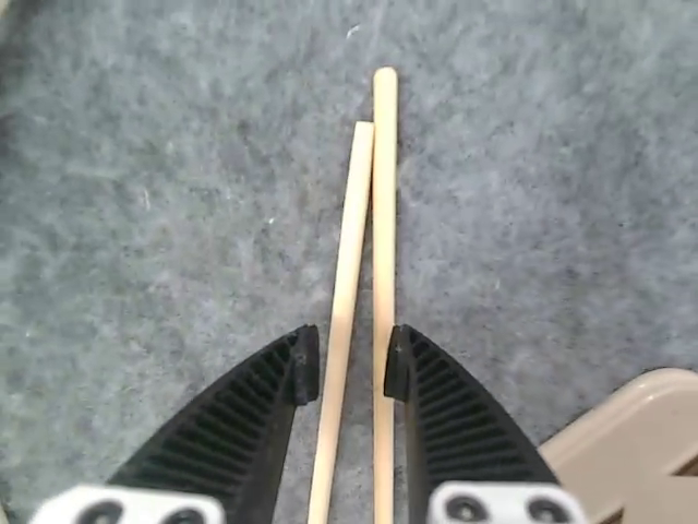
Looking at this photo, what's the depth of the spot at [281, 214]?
It's roughly 12.9 cm from the lens.

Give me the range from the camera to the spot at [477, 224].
The camera is 13.4 cm from the spot at [477, 224].

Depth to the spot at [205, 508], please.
7.3 cm, roughly.

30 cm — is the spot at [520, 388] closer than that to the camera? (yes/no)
yes

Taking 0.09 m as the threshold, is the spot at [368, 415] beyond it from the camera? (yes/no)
yes

